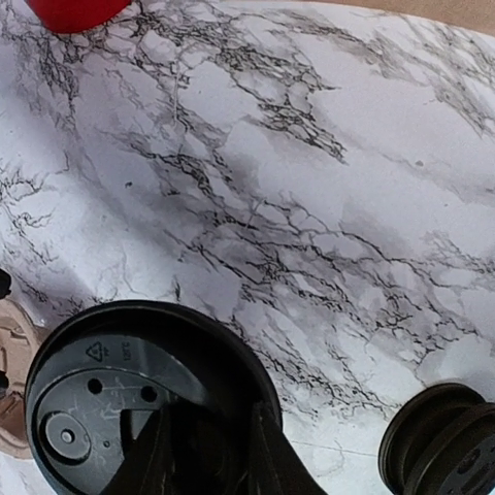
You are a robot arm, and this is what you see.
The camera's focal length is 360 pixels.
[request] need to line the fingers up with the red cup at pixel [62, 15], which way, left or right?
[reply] left
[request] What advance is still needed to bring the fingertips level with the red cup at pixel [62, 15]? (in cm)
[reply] around 24.0 centimeters
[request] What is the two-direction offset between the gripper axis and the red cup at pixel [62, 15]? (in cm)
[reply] left by 12.1 centimeters, up by 15.5 centimeters
